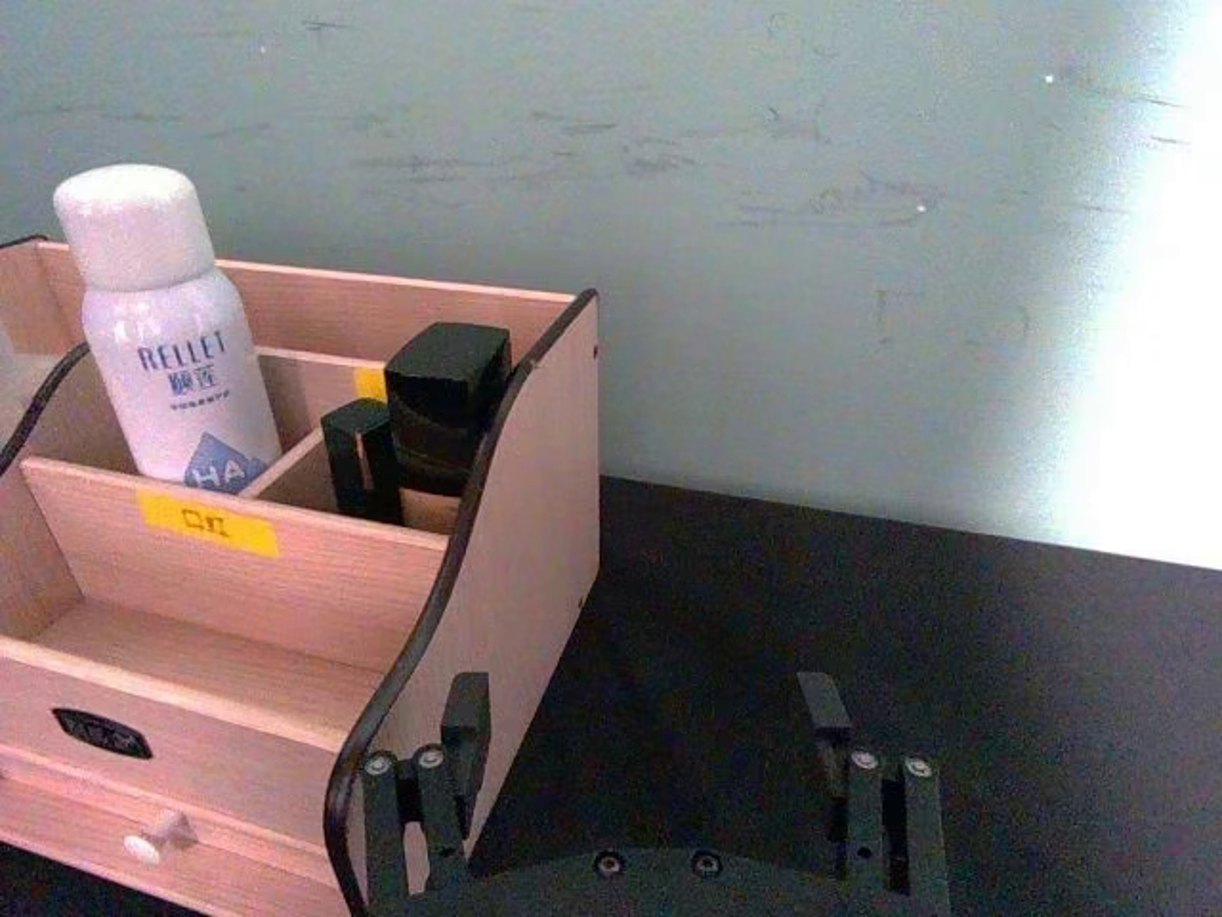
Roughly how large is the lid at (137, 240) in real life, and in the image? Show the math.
True size: about 3.5 cm
Endpoints: (115, 165), (151, 288)
Apparent size = sqrt((151 - 115)^2 + (288 - 165)^2) = 128 px
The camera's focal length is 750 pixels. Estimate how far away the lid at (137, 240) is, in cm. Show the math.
Distance from the camera = focal length * true size / apparent size = 750 * 3.5 / 128 = 20.5 cm
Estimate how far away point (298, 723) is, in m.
0.17
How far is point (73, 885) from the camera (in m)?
0.23
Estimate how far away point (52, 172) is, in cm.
43.5
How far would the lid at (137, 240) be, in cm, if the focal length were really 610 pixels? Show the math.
Distance from the camera = focal length * true size / apparent size = 610 * 3.5 / 128 = 16.7 cm
